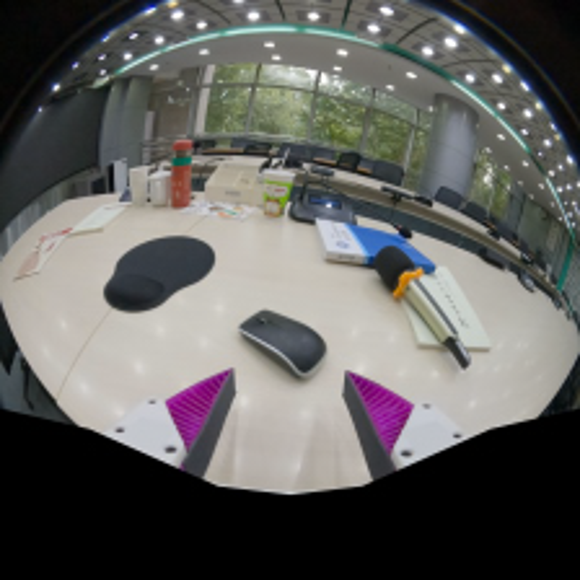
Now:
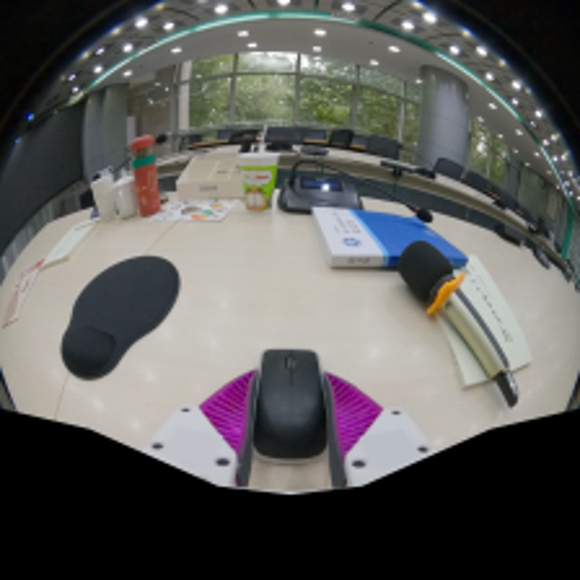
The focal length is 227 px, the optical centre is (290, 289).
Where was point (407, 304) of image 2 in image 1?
[379, 290]
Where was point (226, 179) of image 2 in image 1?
[248, 188]
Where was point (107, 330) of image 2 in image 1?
[155, 280]
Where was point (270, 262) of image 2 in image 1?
[282, 252]
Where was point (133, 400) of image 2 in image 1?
[177, 324]
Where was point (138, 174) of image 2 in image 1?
[176, 171]
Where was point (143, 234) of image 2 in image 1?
[177, 221]
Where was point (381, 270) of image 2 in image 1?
[363, 267]
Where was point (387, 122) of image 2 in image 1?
[396, 148]
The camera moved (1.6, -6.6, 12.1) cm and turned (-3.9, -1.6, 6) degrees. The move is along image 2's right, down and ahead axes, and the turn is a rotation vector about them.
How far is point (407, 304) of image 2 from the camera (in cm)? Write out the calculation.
Same point in image 1: (379, 290)
Lens distortion: too large to triangulate
Depth by eye ≈ 28.7 cm
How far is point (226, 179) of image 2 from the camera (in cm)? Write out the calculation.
Same point in image 1: (248, 188)
Lens distortion: too large to triangulate
Depth by eye ≈ 54.0 cm
